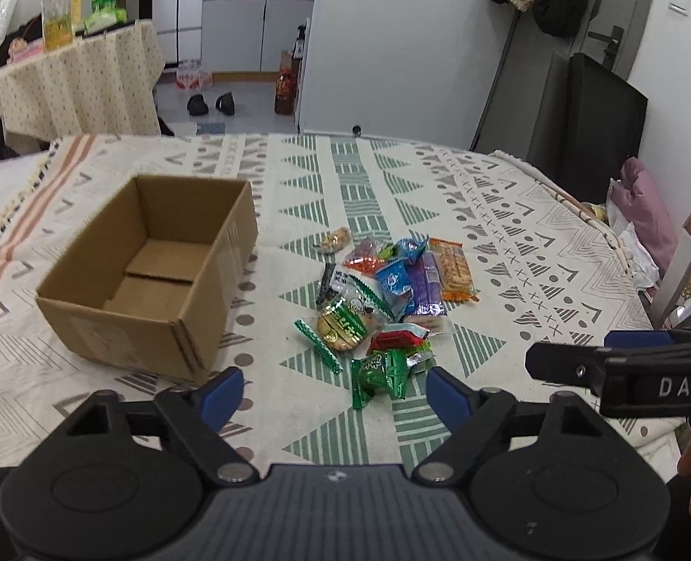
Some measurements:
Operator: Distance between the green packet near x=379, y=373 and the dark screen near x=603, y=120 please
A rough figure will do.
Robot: 87 centimetres.
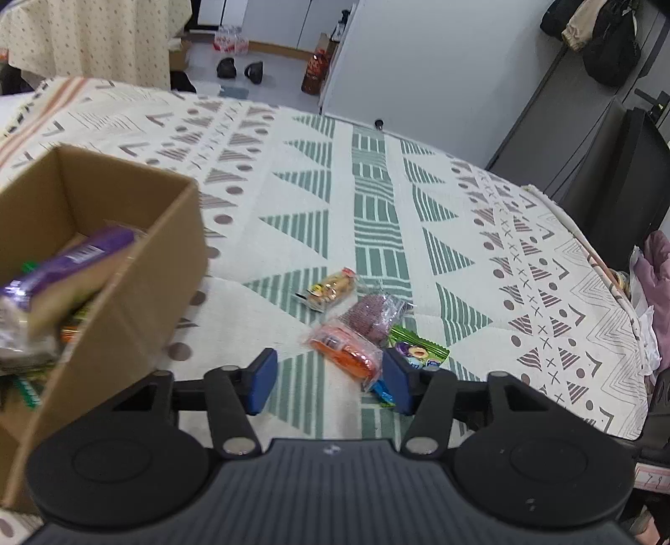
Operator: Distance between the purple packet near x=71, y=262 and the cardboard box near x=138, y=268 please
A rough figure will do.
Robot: 6 centimetres.
